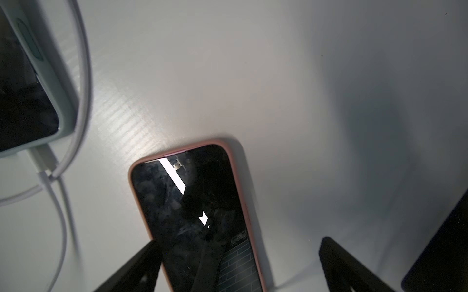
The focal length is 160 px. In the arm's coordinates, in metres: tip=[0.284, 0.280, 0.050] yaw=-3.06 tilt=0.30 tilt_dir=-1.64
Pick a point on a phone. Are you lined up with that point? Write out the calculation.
Phone: pixel (197, 222)
Where the gripper would land: (235, 216)
Gap right in the image ≈ -0.028 m
Gap up in the image ≈ -0.004 m
Image right, in the arm's axes = (cos(yaw), sin(yaw)) = (cos(-3.06), sin(-3.06)) = (-0.997, -0.082)
Image up, in the arm's axes = (-sin(yaw), cos(yaw)) = (0.082, -0.997)
Move = gap right * image right + gap up * image up = -0.028 * (-0.997, -0.082) + (-0.004) * (0.082, -0.997) = (0.028, 0.006) m
Target = tip + move = (0.284, 0.280) + (0.028, 0.006) = (0.312, 0.286) m
Distance to move = sqrt(0.028^2 + 0.006^2) = 0.029 m
Lined up (within 0.02 m)? 0.029 >= 0.02, so no
